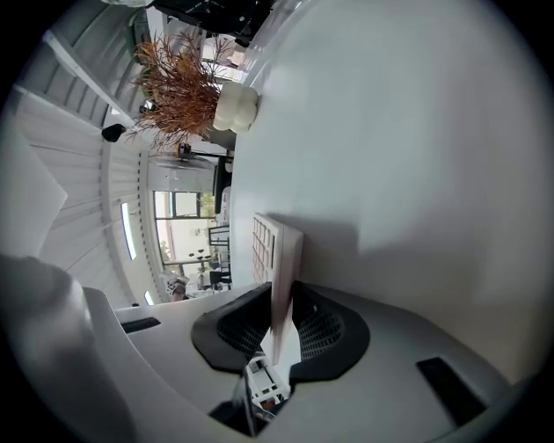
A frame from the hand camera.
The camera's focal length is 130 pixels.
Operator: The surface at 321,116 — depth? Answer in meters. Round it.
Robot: Estimated at 0.09 meters.
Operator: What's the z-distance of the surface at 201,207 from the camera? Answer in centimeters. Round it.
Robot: I'd estimate 400 centimeters.
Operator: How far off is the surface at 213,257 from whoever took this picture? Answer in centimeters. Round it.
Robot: Somewhere near 431 centimeters.
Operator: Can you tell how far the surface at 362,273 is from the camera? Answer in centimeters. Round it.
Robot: About 7 centimeters.
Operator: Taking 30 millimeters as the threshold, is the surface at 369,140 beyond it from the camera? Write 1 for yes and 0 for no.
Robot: 1
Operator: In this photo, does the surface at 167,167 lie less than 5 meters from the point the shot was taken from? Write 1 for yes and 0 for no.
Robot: 1
